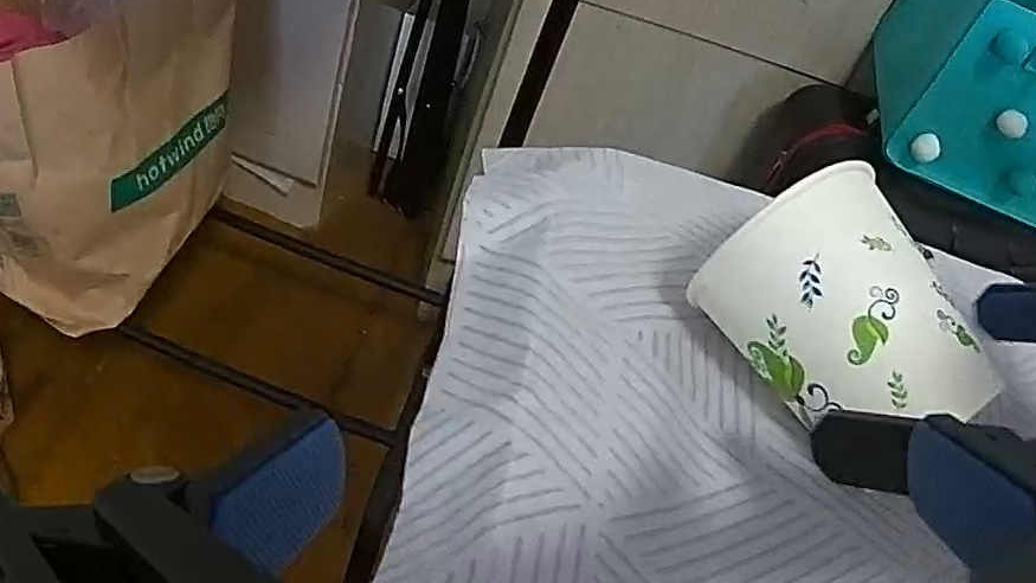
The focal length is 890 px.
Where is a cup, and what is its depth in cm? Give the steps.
Position in the image: (827, 293)
Opposite edges: (761, 376), (931, 270)
Apparent size = √((931 - 761)² + (376 - 270)²) = 200 px
True size ≈ 5.8 cm
Depth = focal length · true size / apparent size = 890 · 5.8 / 200 = 25.8 cm
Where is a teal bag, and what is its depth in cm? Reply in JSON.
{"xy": [1023, 90], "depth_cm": 69.6}
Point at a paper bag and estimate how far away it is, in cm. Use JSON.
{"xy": [83, 154], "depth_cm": 66.9}
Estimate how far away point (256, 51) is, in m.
1.008
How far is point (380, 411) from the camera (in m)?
1.009
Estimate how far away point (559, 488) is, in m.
0.215
